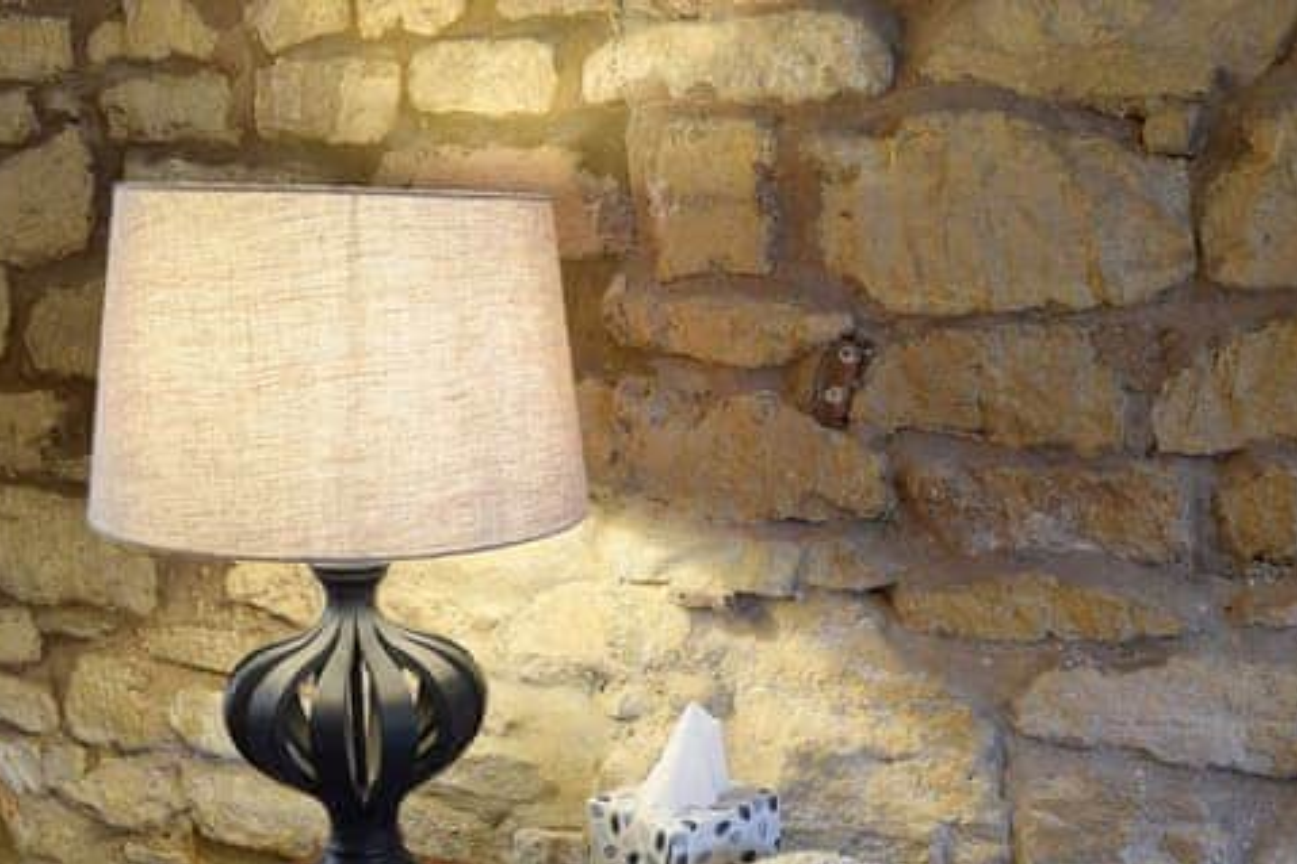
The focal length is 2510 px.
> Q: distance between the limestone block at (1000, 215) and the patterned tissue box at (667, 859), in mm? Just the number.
505
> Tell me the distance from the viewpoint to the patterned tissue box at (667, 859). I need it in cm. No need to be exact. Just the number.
177
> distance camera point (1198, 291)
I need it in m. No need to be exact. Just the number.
1.70
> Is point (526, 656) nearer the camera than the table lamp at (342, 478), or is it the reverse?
table lamp at (342, 478)
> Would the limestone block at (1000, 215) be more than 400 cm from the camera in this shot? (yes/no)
No
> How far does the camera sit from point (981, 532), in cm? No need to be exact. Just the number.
179
